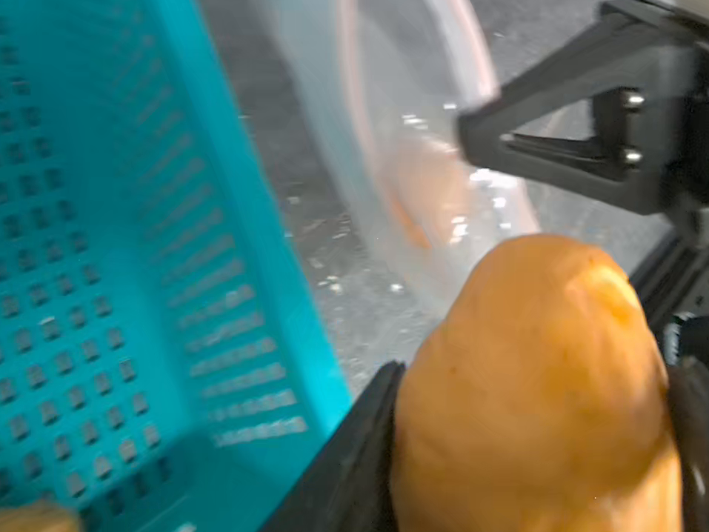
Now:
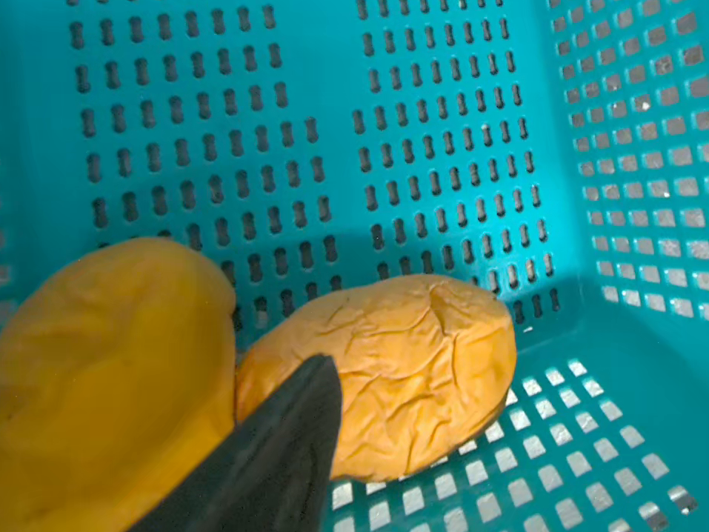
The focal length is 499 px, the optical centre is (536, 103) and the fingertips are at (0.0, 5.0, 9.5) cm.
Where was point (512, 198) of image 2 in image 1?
[93, 384]
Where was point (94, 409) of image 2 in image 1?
out of view
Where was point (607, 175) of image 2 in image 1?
[193, 329]
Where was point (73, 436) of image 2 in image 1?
out of view
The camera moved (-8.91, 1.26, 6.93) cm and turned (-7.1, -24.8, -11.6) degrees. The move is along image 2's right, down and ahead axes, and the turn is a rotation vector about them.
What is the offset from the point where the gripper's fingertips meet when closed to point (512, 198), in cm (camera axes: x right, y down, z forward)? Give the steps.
Same point in image 1: (93, 384)
Lens distortion: small
Corrected for the turn = (93, 384) rotated by (7.1, 24.8, 11.6) degrees = (368, 205)
Parallax in x = 368 − 512 = -144 px
Pixels from centre = 368 − 536 = -168 px
Depth = (focal length × move right − pixels from centre × move ahead) ÷ parallax = (499 × (-8.91) − (-168) × 6.93) ÷ (-144) = (-4446.09 − (-1164.24)) ÷ (-144) = -3281.85 ÷ (-144) = 22.8 cm
Right of the camera ≈ -1.1 cm
Down from the camera ≈ 4.1 cm
From the fingertips = (right, down, depth) − fingertips = (-1.1, 4.1, 22.8) − (0.0, 5.0, 9.5) = (-1.1, -0.9, 13.3) cm
Is that point where the fingertips would close? no
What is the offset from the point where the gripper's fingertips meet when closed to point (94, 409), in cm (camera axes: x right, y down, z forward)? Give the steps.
Same point in image 1: out of view, so can't triangulate
Depth ≈ 12.4 cm
Right of the camera ≈ -11.0 cm
Down from the camera ≈ 7.1 cm
From the fingertips = (right, down, depth) − fingertips = (-11.0, 7.1, 12.4) − (0.0, 5.0, 9.5) = (-11.0, 2.1, 2.9) cm
Is that point where the fingertips would close? no
